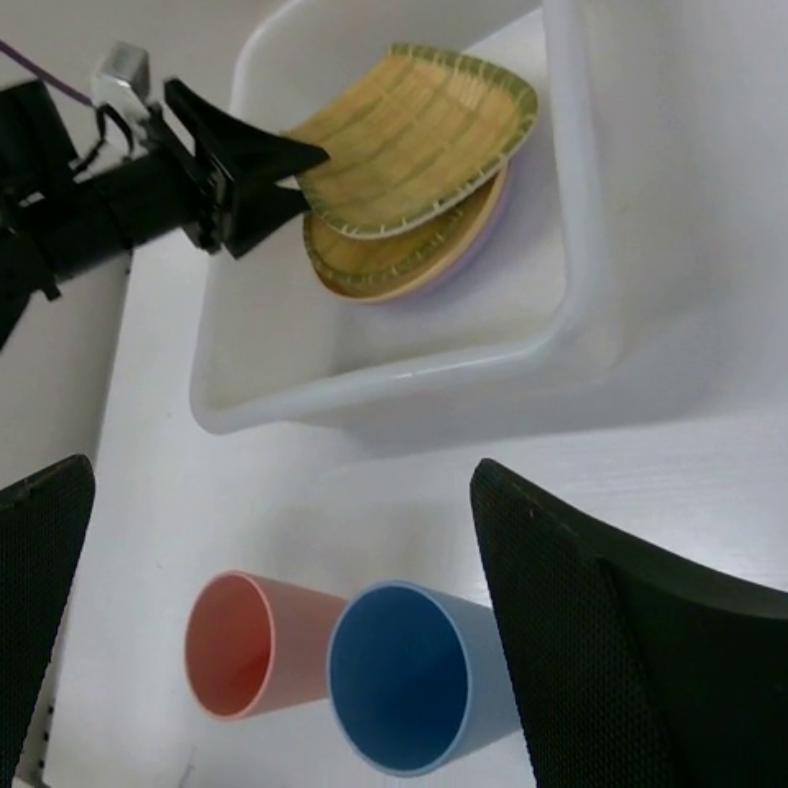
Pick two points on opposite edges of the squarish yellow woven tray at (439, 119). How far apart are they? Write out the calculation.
True size ~ 16.8 cm
Edges: (318, 213), (498, 65)
Size in the image = sqrt((498 - 318)**2 + (213 - 65)**2) = 233 px
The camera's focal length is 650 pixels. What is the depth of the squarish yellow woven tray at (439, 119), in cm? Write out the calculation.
Depth = focal length * true size / size in the image = 650 * 16.8 / 233 = 46.9 cm
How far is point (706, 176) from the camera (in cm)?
39.5
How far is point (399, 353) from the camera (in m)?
0.527
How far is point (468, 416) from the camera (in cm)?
46.7
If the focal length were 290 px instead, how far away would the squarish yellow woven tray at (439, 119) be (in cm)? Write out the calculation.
Depth = focal length * true size / size in the image = 290 * 16.8 / 233 = 20.9 cm
